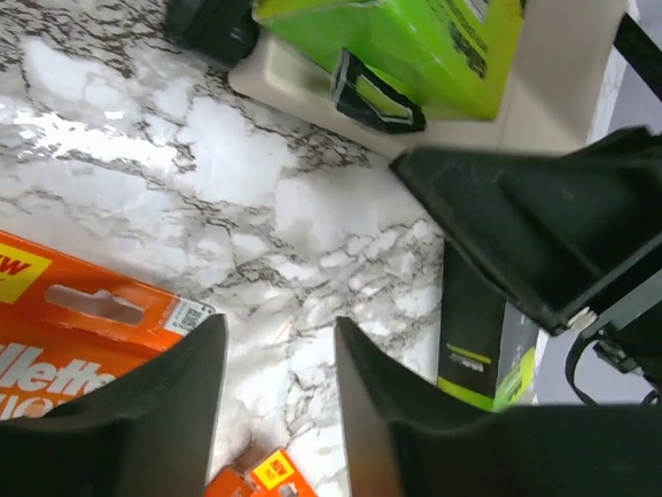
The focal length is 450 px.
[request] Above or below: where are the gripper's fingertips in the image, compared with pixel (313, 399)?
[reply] Above.
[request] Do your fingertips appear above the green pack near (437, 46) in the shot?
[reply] No.
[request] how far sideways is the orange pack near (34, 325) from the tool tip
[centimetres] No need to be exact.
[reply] Left: 8 cm.
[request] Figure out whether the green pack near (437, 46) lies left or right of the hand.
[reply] Right.
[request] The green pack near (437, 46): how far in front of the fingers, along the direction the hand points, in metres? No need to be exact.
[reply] 0.07 m.
